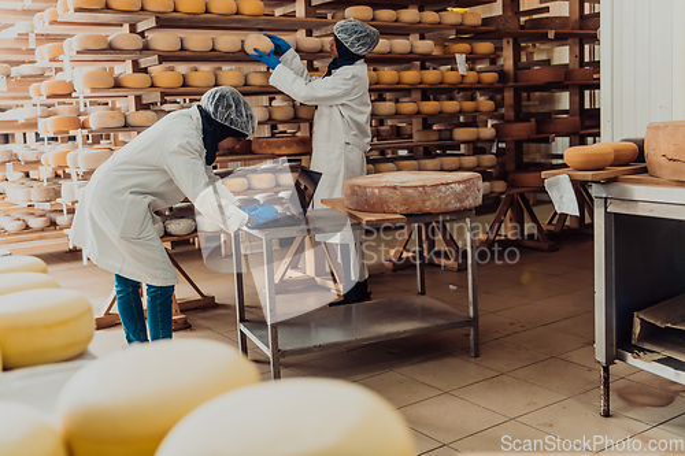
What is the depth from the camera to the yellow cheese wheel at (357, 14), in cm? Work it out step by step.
Edge pixels: (344, 11), (373, 13)
Physical span across the line of sight ≈ 21.7 cm
Apparent span = sqrt((373 - 344)^2 + (13 - 11)^2) = 29 px
Focal length ≈ 630 px
Depth = focal length * physical span / apparent span = 630 * 21.7 / 29 = 471.4 cm
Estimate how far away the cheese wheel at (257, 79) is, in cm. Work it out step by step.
Edge pixels: (245, 78), (268, 78)
Physical span across the line of sight ≈ 15.5 cm
Apparent span = 268 - 245 = 23 px
Depth = focal length * physical span / apparent span = 630 * 15.5 / 23 = 424.6 cm
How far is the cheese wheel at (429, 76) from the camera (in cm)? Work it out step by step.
Edge pixels: (421, 77), (441, 77)
Physical span across the line of sight ≈ 17.0 cm
Apparent span = 441 - 421 = 20 px
Depth = focal length * physical span / apparent span = 630 * 17.0 / 20 = 535.5 cm
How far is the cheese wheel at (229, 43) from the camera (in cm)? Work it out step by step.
Edge pixels: (213, 43), (241, 43)
Physical span across the line of sight ≈ 18.8 cm
Apparent span = 241 - 213 = 28 px
Depth = focal length * physical span / apparent span = 630 * 18.8 / 28 = 423.0 cm
